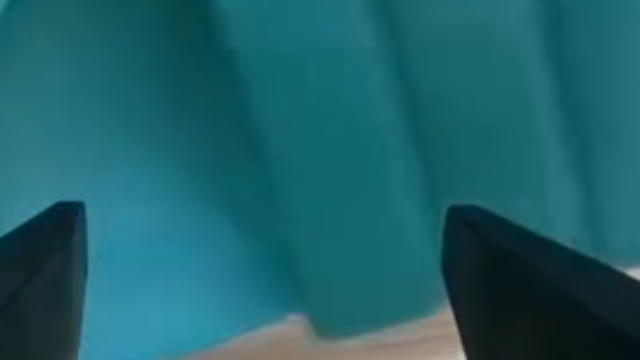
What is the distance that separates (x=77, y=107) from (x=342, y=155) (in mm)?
54

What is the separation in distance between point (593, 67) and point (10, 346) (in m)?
0.12

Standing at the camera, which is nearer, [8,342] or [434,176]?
[8,342]

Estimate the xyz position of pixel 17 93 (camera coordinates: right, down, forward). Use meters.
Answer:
(-0.060, -0.017, 0.146)

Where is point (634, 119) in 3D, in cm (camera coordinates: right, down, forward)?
(5.9, -1.2, 15.7)

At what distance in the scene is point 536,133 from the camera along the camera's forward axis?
155 millimetres

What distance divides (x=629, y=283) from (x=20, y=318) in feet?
0.20

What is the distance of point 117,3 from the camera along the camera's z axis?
148 mm

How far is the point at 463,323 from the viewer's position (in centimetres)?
10.5

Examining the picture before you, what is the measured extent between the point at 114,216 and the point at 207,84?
1.34 inches

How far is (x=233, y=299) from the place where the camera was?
0.17 m

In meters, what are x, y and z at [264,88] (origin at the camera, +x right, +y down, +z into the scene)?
(-0.011, -0.017, 0.140)

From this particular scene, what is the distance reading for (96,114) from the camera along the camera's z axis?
6.02 inches

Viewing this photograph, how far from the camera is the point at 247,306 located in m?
0.17

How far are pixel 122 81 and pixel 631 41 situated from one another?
0.10 meters

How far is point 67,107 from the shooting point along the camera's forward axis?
5.93 inches

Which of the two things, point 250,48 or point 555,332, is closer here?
point 555,332

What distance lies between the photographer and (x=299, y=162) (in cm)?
14.6

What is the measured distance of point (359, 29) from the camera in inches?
5.48

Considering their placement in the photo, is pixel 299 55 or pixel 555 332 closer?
pixel 555 332

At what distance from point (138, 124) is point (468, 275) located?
0.08m
